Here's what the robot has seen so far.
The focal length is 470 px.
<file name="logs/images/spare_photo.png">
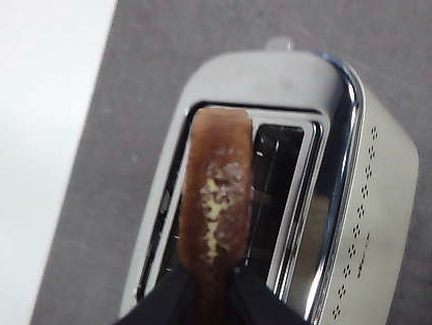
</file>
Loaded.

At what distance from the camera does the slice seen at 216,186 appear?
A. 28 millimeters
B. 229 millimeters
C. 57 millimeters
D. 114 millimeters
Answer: D.
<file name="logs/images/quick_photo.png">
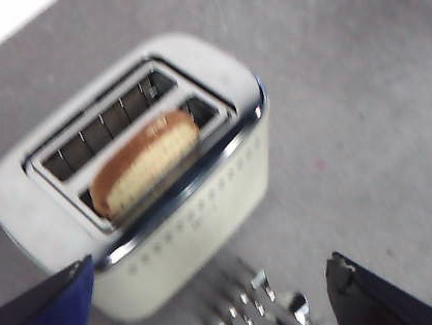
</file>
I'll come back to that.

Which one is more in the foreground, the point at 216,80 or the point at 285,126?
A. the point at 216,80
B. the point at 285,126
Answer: A.
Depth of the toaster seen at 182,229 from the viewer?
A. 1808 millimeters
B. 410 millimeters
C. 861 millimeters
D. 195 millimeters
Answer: B.
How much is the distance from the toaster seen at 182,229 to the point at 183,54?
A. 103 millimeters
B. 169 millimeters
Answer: B.
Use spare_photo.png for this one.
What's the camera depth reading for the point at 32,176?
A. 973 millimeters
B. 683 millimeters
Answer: B.
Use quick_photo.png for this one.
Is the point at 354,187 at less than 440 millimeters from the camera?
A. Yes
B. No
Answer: B.
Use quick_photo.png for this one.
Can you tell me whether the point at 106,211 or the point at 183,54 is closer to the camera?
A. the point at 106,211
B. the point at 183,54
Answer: A.
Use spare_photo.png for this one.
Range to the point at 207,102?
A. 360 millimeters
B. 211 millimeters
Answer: A.
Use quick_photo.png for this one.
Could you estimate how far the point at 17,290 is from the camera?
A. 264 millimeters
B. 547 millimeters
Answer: B.
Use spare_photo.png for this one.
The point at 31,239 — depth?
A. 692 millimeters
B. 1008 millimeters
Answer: A.
